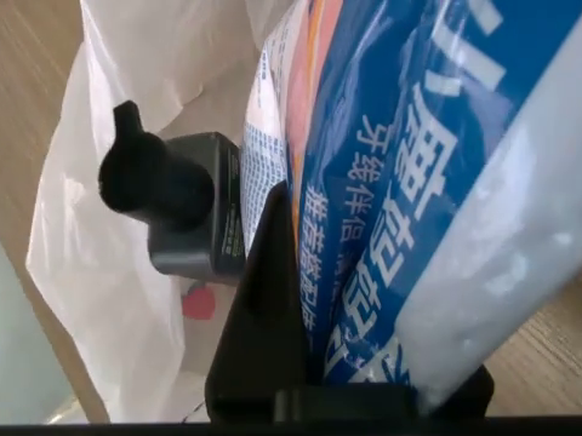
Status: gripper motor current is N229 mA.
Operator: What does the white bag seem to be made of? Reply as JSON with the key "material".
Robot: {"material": "plastic"}
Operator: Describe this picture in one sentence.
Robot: Black gripper fingers are at a shiny blue and white package with Chinese writing, next to a black container and a white bag.
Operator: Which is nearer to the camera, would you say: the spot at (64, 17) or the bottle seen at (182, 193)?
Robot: bottle seen at (182, 193)
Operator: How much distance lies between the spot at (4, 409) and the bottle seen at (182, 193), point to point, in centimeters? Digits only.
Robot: 136.7
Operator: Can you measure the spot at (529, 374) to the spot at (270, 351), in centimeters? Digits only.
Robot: 18.9
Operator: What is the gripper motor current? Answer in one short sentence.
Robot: The gripper motor current is N229 mA.
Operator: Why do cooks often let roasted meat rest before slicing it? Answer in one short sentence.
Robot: Resting helps the meat keep more of its juices when it is cut.
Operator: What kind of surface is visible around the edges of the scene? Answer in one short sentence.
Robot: It is a brown surface that looks like wood.
